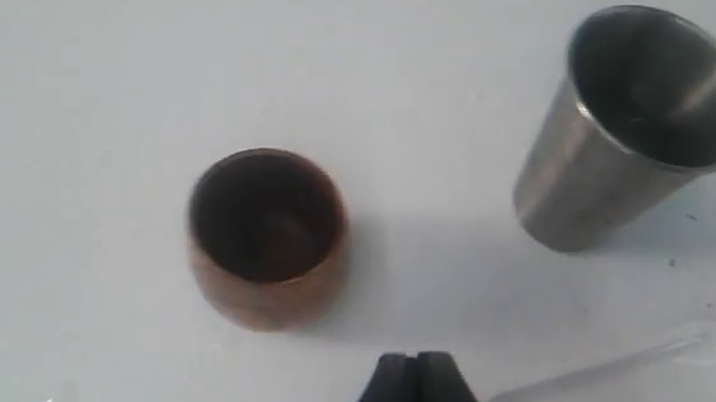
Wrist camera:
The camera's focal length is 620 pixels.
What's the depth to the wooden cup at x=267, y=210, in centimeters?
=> Roughly 33.5 centimeters.
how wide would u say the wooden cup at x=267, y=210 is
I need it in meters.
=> 0.066 meters
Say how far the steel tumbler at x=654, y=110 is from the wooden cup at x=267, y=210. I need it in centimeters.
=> My estimate is 21.1 centimeters.
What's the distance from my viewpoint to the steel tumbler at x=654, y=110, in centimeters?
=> Its depth is about 33.1 centimeters.
